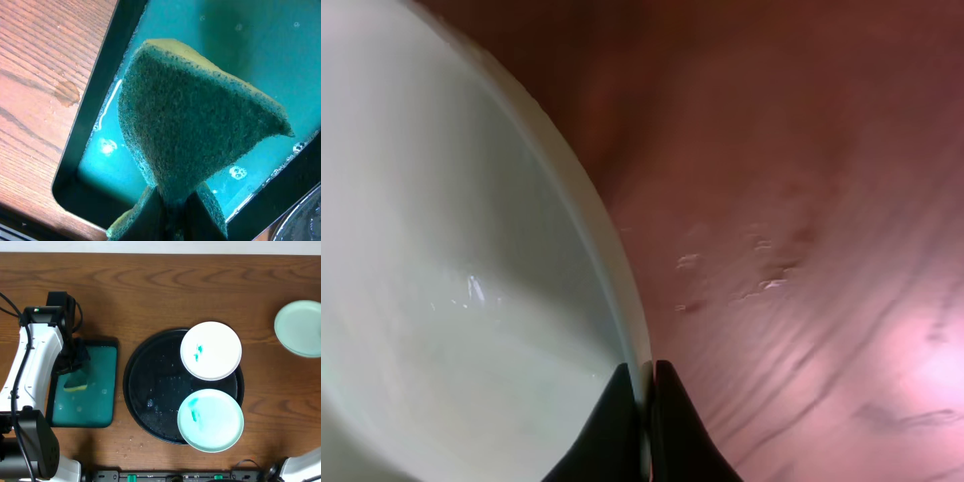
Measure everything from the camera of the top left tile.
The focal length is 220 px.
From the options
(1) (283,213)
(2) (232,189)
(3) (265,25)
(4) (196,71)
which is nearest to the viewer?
(4) (196,71)

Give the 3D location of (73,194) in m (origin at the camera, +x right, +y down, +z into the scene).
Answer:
(-0.093, 0.079, 0.238)

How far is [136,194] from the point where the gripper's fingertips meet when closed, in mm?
165

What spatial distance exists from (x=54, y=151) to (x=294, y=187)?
0.25 m

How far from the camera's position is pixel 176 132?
76 millimetres

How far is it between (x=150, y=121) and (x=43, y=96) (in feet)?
0.60

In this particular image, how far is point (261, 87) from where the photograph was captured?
0.572 ft

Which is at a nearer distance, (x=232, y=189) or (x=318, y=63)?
(x=318, y=63)

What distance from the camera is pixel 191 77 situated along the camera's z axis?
2.86 inches

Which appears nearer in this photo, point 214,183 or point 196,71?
point 196,71

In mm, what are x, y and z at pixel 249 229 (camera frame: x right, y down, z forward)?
(87, 107, 206)

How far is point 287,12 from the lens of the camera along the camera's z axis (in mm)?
149

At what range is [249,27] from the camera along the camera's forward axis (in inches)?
6.25

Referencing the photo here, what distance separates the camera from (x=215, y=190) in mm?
225

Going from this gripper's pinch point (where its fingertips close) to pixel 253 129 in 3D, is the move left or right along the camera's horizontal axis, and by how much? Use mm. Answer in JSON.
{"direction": "right", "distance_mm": 27}

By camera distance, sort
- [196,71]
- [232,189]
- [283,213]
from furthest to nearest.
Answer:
[232,189] > [283,213] > [196,71]

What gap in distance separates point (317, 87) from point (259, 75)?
47mm

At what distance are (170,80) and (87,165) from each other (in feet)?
0.65

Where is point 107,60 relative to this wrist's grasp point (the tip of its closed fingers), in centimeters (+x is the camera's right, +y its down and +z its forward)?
(-4.5, -7.9, 7.1)

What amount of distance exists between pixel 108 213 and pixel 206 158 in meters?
0.20

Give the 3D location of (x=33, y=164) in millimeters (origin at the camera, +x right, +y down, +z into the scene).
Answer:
(-151, 52, 266)

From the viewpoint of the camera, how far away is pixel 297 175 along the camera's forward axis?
181 mm

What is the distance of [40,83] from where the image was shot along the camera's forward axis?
0.22 metres

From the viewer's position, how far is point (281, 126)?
0.07 meters

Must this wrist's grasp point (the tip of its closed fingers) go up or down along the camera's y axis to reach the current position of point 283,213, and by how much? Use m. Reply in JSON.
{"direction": "down", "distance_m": 0.045}

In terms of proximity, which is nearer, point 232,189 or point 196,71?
point 196,71

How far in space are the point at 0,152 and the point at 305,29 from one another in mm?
335
